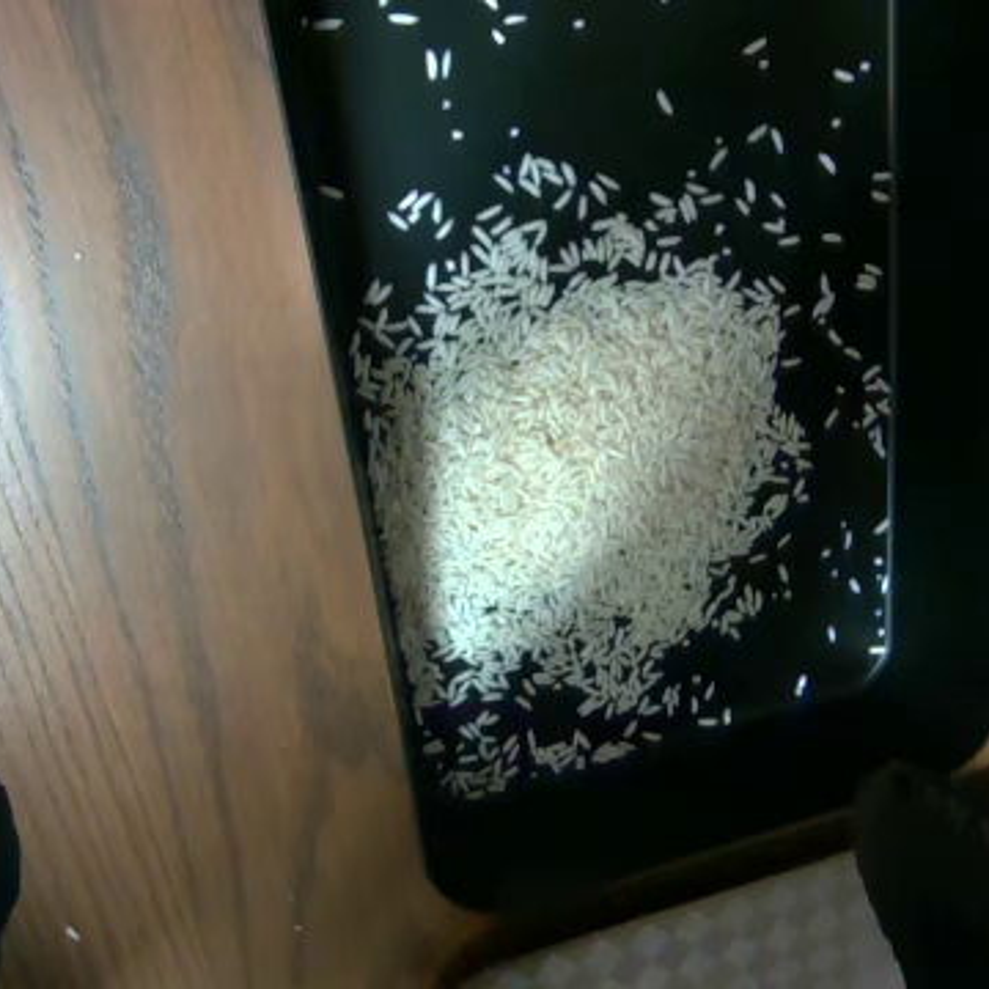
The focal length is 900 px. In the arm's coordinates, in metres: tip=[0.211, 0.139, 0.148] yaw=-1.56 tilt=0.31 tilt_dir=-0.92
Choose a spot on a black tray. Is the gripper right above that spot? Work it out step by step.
Black tray: at (523, 847)
Where the gripper would land: (283, 465)
Gap right in the picture ≈ 0.070 m
Gap up in the picture ≈ -0.124 m
Picture right, in the arm's axes = (cos(yaw), sin(yaw)) = (cos(-1.56), sin(-1.56)) = (0.011, -1.000)
Picture up, in the arm's axes = (-sin(yaw), cos(yaw)) = (1.000, 0.011)
Move = gap right × picture right + gap up × picture up = 0.070 × (0.011, -1.000) + (-0.124) × (1.000, 0.011) = (-0.123, -0.071) m
Target = tip + move = (0.211, 0.139) + (-0.123, -0.071) = (0.088, 0.068) m
Length of the move = √((-0.123)² + (-0.071)²) = 0.142 m
Lined up (within 0.02 m)? 0.142 ≥ 0.02, so no
